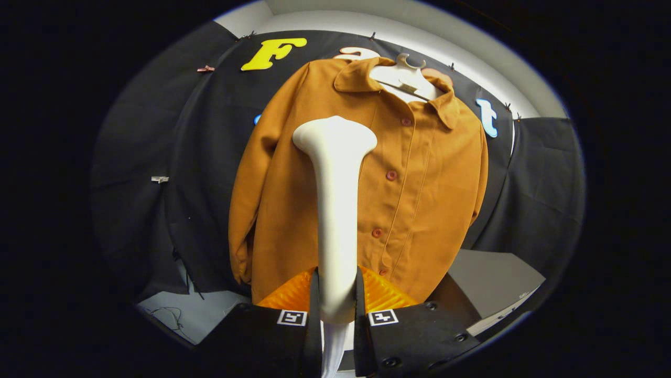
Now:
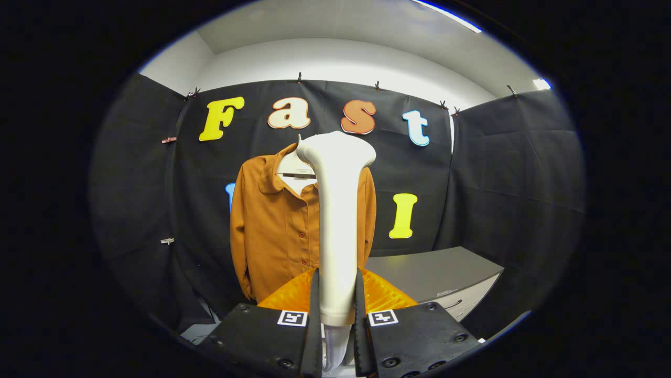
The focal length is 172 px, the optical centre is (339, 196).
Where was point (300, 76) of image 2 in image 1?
[373, 35]
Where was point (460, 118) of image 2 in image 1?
[522, 124]
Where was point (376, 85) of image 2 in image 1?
[451, 65]
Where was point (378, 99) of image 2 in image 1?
[453, 77]
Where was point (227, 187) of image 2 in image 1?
[257, 117]
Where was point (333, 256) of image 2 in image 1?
moved
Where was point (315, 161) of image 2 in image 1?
moved
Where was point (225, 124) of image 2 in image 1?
[278, 57]
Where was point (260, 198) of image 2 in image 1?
[328, 97]
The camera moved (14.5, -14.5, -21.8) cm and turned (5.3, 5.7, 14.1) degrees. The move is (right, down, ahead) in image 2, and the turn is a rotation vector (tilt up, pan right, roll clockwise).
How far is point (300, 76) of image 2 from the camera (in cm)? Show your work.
In image 1: (373, 35)
Lens distortion: too large to triangulate
Depth ≈ 82.9 cm
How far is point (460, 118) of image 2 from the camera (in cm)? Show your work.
In image 1: (522, 124)
Lens distortion: too large to triangulate
Depth ≈ 90.3 cm
